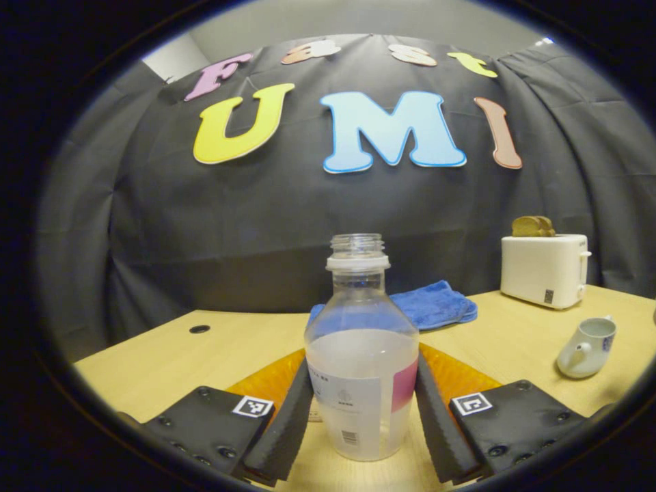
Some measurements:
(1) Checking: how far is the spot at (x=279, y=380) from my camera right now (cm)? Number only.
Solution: 9.3
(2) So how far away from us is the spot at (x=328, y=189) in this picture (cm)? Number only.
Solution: 51.7
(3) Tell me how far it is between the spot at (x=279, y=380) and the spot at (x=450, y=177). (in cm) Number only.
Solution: 58.7
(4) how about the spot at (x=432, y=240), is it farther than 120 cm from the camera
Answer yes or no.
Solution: no
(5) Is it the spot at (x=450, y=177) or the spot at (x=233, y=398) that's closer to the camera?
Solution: spot at (x=233, y=398)
